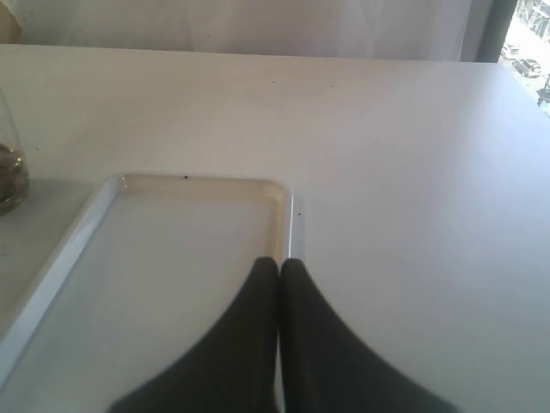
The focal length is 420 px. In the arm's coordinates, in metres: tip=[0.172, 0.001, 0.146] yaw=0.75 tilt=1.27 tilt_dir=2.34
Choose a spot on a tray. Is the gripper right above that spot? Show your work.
Tray: pixel (103, 215)
Going straight down, the gripper lands: below the image
Gap right in the image ≈ -0.158 m
Gap up in the image ≈ 0.219 m
Image right, in the arm's axes = (cos(yaw), sin(yaw)) = (cos(0.75), sin(0.75)) = (0.732, 0.682)
Image up, in the arm's axes = (-sin(yaw), cos(yaw)) = (-0.682, 0.732)
Move = gap right × image right + gap up × image up = -0.158 × (0.732, 0.682) + 0.219 × (-0.682, 0.732) = (-0.265, 0.053) m
Goal = tip + move = (0.172, 0.001) + (-0.265, 0.053) = (-0.093, 0.054) m
Distance to move = √((-0.265)² + 0.053²) = 0.270 m
Lined up (within 0.02 m)? 0.270 ≥ 0.02, so no
